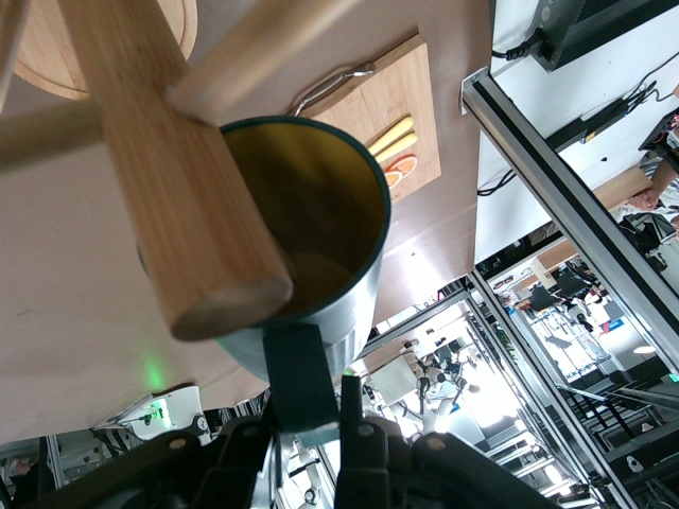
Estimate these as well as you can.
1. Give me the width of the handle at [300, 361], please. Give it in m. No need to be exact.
about 0.02 m
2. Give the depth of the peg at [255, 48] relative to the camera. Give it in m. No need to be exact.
about 0.07 m
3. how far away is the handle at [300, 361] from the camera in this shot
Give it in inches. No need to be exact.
about 5 in
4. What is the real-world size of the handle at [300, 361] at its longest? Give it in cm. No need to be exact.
about 3 cm
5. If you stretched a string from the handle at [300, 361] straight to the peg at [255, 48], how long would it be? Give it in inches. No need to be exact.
about 3 in
